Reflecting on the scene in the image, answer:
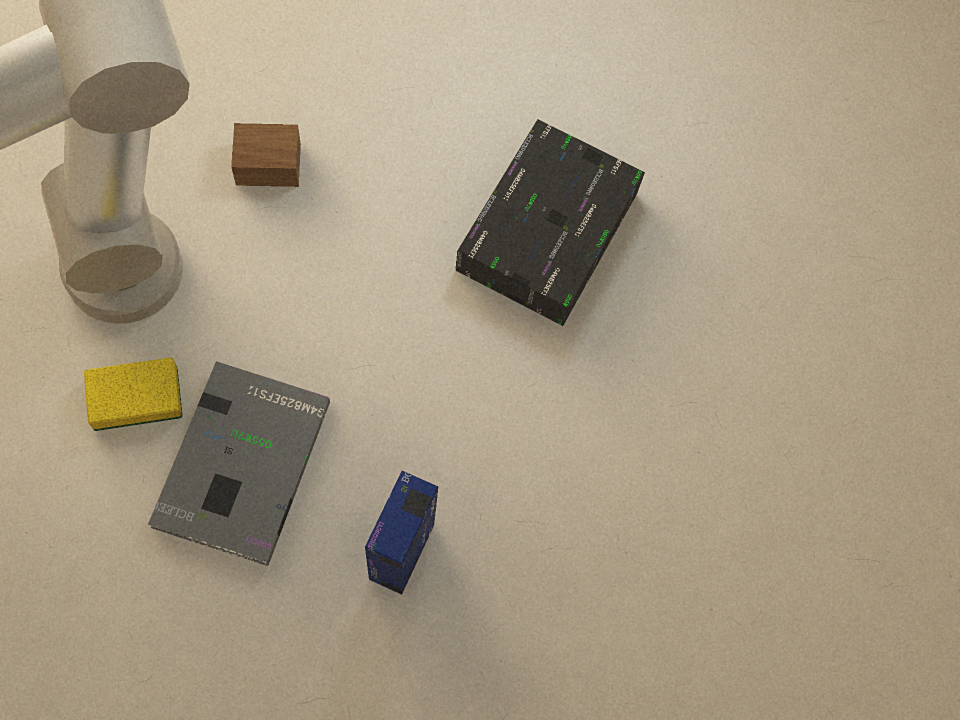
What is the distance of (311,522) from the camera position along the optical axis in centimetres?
145.8

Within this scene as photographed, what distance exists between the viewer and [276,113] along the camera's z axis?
64.64 inches

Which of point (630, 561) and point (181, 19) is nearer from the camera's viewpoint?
point (630, 561)

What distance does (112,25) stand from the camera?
110.1cm

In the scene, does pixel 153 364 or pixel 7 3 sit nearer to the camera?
pixel 153 364

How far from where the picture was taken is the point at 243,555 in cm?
142.2

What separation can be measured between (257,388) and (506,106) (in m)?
0.502

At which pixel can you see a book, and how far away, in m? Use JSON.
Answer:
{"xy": [240, 463], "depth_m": 1.459}

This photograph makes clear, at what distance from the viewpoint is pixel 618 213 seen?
5.097 feet

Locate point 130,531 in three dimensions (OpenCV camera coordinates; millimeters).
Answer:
(-397, 195, 1442)

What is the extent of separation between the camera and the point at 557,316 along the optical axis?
1544mm

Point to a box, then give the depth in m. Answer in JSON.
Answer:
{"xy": [401, 532], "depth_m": 1.279}

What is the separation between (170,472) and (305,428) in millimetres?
161

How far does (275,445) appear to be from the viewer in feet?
4.818

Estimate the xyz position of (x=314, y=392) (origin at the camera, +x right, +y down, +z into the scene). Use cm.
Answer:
(-19.5, 3.8, 149.4)

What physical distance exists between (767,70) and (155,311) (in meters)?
0.865

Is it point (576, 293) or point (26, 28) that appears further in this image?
point (26, 28)

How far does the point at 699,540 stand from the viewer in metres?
1.478

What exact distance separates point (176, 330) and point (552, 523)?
506mm
